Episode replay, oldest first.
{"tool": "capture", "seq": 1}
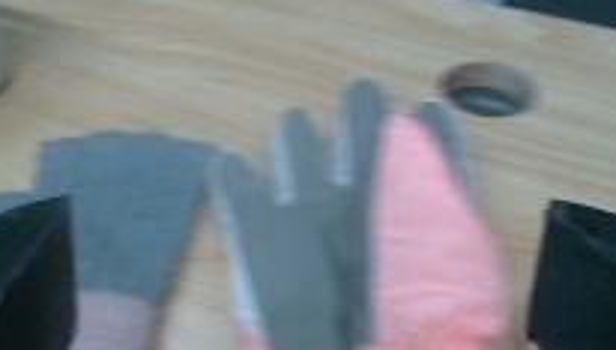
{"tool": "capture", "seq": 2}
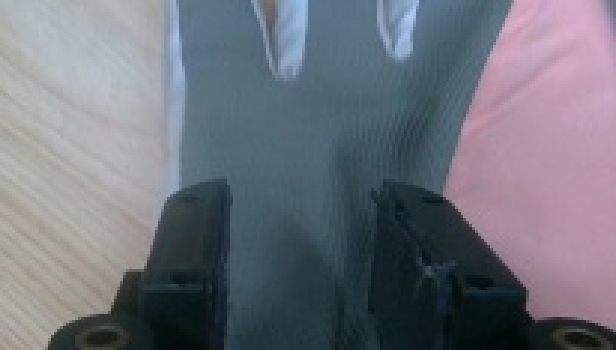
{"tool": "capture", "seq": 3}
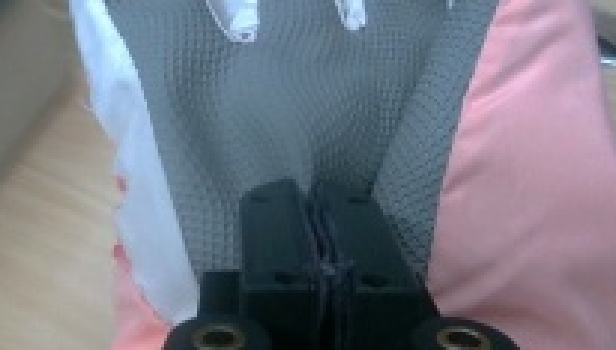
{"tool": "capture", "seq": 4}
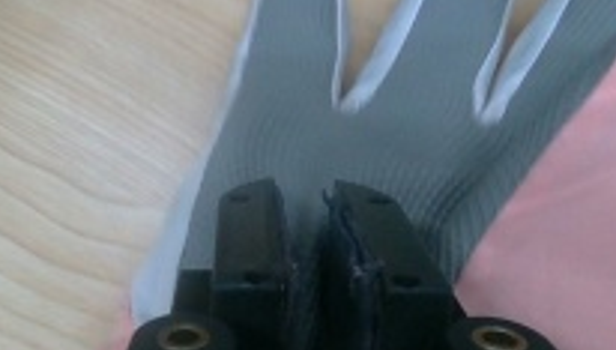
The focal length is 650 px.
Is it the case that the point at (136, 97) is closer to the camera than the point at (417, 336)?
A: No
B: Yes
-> A
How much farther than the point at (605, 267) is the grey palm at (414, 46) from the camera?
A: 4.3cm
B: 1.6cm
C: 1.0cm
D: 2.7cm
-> A
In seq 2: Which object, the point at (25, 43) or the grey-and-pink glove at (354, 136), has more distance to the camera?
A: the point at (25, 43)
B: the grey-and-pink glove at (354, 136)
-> A
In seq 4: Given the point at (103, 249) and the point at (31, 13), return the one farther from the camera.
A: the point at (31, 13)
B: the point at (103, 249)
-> A
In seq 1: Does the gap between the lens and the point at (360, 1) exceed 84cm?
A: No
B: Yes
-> A
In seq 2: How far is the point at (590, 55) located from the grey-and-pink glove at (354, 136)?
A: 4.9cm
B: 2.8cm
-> A
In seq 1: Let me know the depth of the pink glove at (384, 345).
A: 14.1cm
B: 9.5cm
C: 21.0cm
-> C
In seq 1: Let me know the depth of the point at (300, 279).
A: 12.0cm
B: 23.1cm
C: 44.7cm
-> B
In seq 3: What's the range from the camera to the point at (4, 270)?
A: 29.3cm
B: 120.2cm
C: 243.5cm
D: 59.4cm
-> A
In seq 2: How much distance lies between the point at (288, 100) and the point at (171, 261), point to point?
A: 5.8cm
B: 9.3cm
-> A
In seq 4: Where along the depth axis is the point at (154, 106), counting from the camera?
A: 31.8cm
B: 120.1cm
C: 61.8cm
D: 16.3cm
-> D
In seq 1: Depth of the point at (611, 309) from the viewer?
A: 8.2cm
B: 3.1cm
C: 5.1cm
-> A
